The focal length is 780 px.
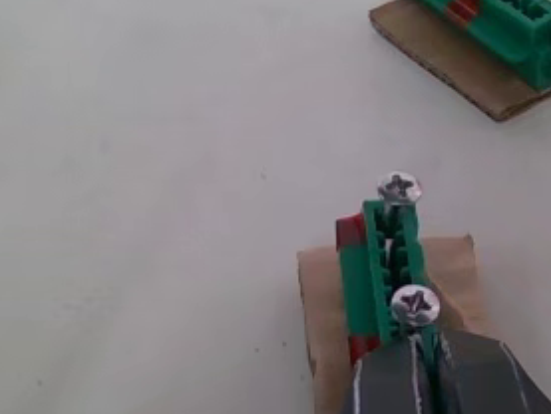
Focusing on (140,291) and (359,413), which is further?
(140,291)

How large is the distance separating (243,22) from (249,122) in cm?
3.1

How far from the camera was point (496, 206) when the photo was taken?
0.132m

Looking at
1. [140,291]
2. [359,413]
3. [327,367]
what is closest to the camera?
[359,413]

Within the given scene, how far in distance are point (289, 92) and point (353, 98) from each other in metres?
0.013

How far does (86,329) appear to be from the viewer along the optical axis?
5.10 inches

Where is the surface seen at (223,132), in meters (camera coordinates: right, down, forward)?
(-0.009, -0.014, 0.155)

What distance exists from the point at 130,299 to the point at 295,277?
0.091 feet

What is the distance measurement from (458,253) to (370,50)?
59 mm

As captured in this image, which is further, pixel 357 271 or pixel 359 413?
pixel 357 271

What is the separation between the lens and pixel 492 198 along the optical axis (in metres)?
0.134

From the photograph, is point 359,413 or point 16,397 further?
point 16,397

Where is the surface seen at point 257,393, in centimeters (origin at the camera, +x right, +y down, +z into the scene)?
(-0.3, 2.9, 11.7)

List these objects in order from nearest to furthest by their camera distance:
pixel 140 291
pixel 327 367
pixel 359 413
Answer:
pixel 359 413 < pixel 327 367 < pixel 140 291

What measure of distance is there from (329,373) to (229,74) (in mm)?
78

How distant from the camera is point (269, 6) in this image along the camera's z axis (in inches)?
7.04

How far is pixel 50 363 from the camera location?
126 mm

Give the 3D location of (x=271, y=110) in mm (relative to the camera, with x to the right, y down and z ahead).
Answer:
(0, -18, 157)

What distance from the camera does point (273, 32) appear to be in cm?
17.3

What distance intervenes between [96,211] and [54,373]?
3.3 centimetres

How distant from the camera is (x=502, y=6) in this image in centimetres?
14.6

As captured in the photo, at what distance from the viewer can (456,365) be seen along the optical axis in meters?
0.088

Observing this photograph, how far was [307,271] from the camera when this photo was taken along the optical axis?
121 millimetres
